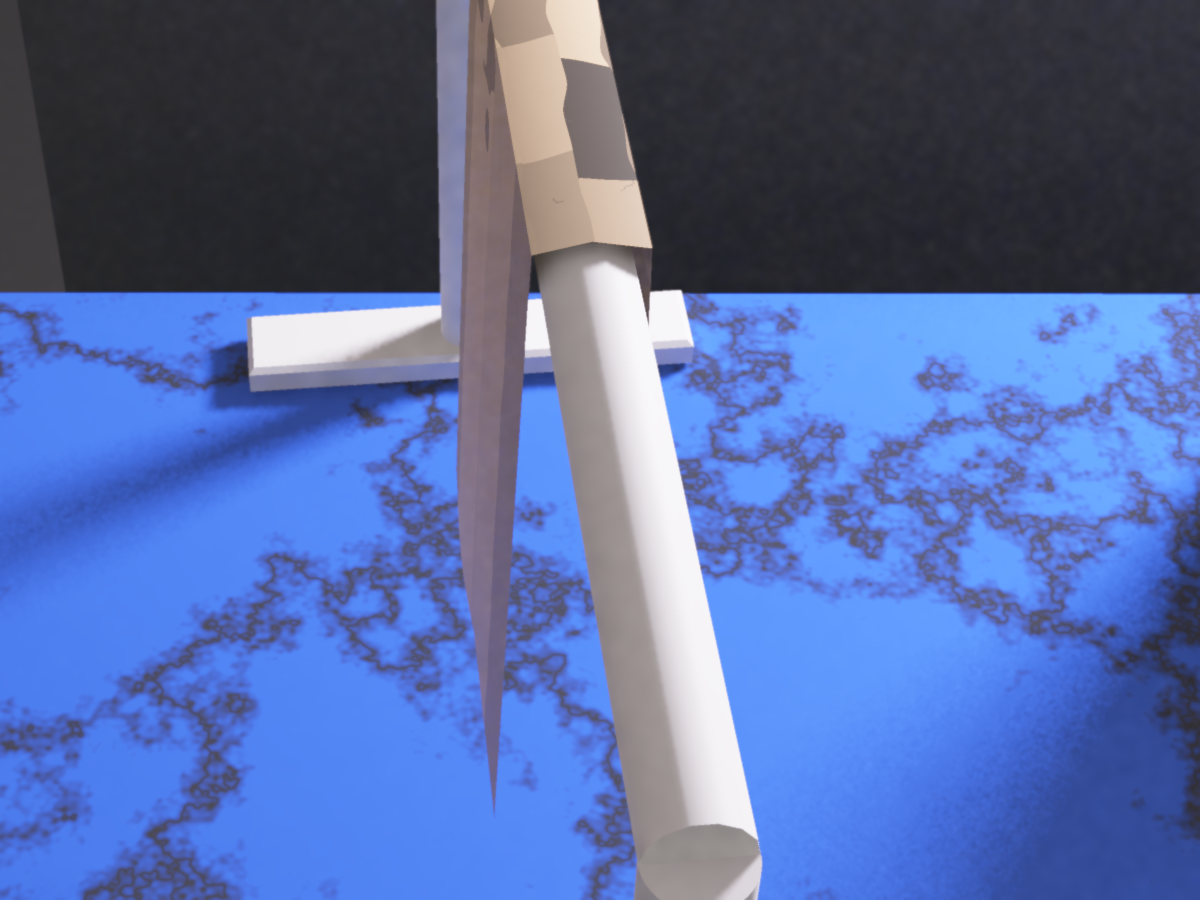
Query: Please give distance of pixel (1061, 136) from pixel (127, 422). I need it in centimeters. Return JSON.
Result: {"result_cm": 45.4}
Query: What distance separates pixel (127, 422) from the camera? I need it in centimeters. Return JSON.
Result: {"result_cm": 84.6}
Query: Using depth, how far is pixel (478, 450) from pixel (523, 412)? I need it in centimeters. Return JSON.
Result: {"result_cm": 23.1}
Query: So how far away from us is pixel (478, 450) in this picture? I need it in centimeters. Return JSON.
Result: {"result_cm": 62.6}
Query: Pixel (910, 167) or pixel (523, 412), which one's closer? Return JSON.
Result: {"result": "pixel (523, 412)"}
Query: How far does pixel (524, 226) lie from the point of view of this shot? I need it in centimeters. Return JSON.
Result: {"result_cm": 49.7}
